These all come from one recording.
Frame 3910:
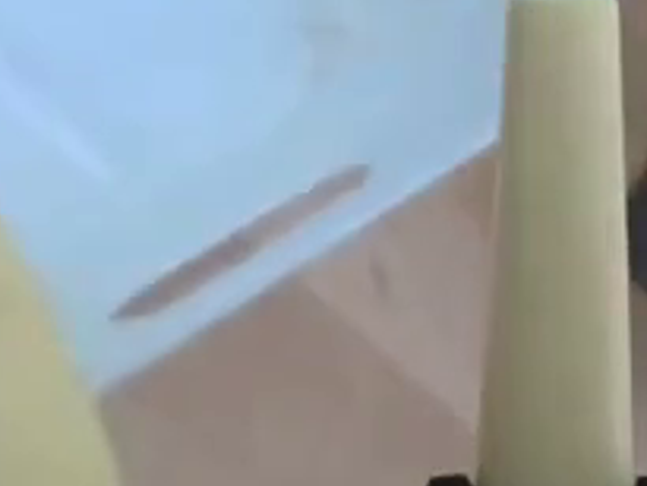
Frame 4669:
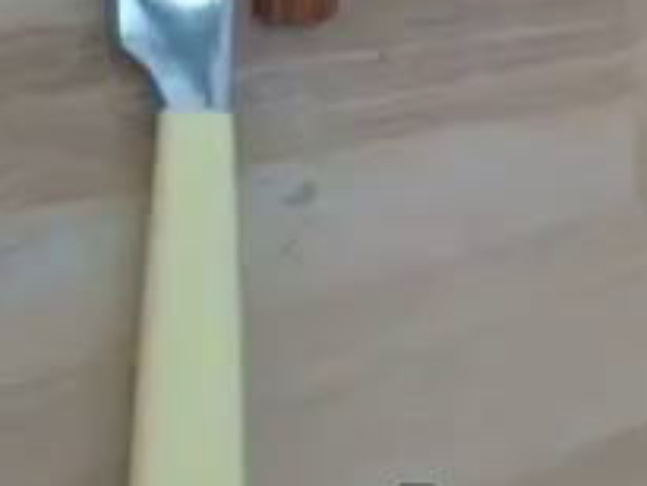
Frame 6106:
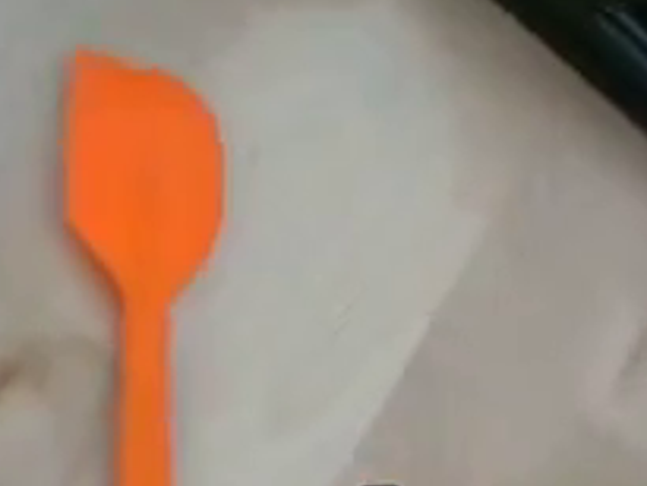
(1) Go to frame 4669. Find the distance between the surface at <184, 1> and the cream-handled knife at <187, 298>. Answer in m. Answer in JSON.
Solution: {"estimate_m": 0.042}
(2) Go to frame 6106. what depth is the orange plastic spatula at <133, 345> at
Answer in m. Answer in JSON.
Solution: {"estimate_m": 0.239}
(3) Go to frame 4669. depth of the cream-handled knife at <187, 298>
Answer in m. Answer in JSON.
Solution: {"estimate_m": 0.156}
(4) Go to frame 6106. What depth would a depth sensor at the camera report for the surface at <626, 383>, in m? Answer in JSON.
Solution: {"estimate_m": 0.303}
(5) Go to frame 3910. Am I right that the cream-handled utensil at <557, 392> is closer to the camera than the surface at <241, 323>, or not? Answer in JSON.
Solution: {"estimate": true}
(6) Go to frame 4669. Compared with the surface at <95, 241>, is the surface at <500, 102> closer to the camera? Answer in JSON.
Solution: {"estimate": false}
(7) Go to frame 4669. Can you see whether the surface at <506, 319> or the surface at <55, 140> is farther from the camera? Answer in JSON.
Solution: {"estimate": "surface at <506, 319>"}
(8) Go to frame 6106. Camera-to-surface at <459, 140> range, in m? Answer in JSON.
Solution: {"estimate_m": 0.325}
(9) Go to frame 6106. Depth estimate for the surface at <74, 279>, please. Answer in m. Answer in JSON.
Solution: {"estimate_m": 0.244}
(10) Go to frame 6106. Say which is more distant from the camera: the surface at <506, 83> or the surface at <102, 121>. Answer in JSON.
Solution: {"estimate": "surface at <506, 83>"}
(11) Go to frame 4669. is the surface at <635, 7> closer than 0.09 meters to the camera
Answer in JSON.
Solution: {"estimate": false}
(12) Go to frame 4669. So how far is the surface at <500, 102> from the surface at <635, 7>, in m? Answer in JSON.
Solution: {"estimate_m": 0.032}
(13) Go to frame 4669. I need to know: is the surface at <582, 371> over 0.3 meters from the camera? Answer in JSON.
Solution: {"estimate": false}
